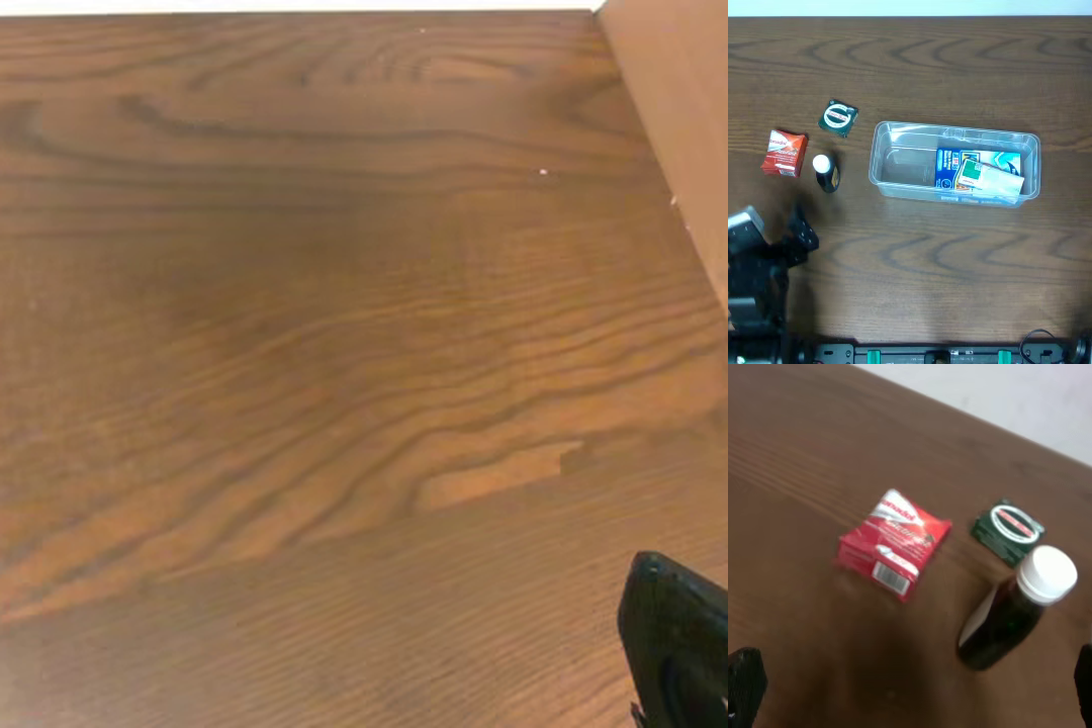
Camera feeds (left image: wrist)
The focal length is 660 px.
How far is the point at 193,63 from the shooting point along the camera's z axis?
0.419 metres

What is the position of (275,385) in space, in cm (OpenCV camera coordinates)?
(-5.1, 1.2, 37.3)

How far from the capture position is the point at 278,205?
0.408 metres

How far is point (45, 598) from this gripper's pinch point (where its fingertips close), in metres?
0.264

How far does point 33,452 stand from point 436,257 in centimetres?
27.0

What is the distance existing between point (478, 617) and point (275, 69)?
0.368m

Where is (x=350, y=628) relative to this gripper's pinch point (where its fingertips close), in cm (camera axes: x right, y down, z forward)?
(0.3, 10.5, 25.3)

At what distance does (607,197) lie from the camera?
1.666ft

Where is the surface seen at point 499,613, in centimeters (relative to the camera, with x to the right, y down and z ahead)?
(7.5, 14.1, 37.9)

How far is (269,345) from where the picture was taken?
37.9 cm

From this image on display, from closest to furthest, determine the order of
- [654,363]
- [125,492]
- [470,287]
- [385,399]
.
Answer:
[125,492], [385,399], [470,287], [654,363]

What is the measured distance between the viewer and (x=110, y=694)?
29.9 centimetres

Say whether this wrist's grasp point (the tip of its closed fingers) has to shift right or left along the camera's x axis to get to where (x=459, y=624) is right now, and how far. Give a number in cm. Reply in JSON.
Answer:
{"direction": "right", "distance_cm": 6.2}

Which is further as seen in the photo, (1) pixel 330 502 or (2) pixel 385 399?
(2) pixel 385 399

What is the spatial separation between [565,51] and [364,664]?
0.479m

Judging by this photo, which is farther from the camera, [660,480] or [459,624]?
[660,480]

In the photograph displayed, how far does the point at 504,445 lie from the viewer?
0.413 m

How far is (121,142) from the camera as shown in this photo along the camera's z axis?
385 millimetres

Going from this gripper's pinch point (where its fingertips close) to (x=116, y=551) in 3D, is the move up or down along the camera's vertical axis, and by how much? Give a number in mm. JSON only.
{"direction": "down", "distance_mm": 60}

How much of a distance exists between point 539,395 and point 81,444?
278mm

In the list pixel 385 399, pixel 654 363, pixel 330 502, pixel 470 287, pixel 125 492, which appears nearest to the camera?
pixel 125 492

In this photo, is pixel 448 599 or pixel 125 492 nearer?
pixel 125 492

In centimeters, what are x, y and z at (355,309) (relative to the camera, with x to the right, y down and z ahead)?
(-0.7, -3.3, 40.5)

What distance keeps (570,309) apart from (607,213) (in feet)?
0.305

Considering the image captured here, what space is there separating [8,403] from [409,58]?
0.363 metres

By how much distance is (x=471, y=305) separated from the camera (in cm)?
43.6

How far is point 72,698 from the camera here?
0.293 m
